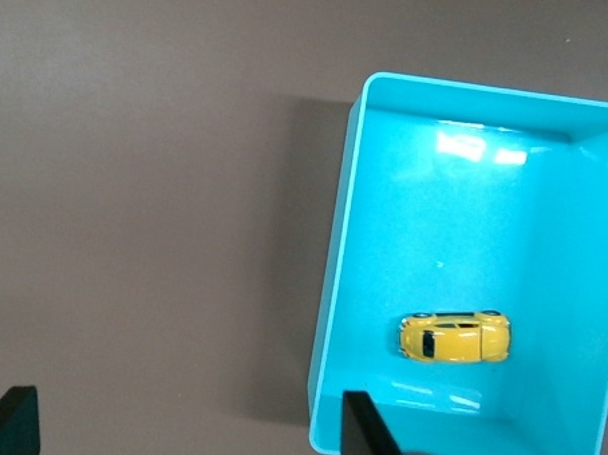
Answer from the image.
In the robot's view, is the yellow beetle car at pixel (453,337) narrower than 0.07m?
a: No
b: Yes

b

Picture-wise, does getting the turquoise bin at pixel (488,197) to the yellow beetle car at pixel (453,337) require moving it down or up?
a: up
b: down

b

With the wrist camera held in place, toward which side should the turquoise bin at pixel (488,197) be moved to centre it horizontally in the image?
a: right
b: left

b

